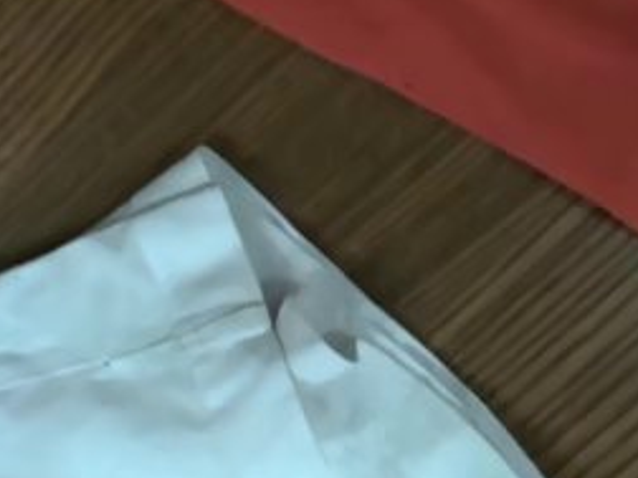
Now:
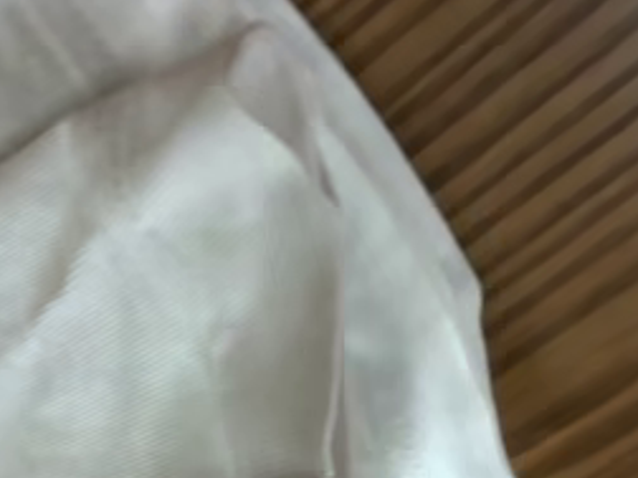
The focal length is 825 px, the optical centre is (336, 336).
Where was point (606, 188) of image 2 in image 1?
out of view
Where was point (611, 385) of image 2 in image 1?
out of view
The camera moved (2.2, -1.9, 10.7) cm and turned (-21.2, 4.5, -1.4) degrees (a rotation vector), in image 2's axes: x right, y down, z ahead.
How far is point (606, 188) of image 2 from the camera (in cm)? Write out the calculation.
Same point in image 1: out of view, so can't triangulate
Depth by eye ~ 16.2 cm
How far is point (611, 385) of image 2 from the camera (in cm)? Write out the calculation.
Same point in image 1: out of view, so can't triangulate
Depth by eye ~ 19.0 cm
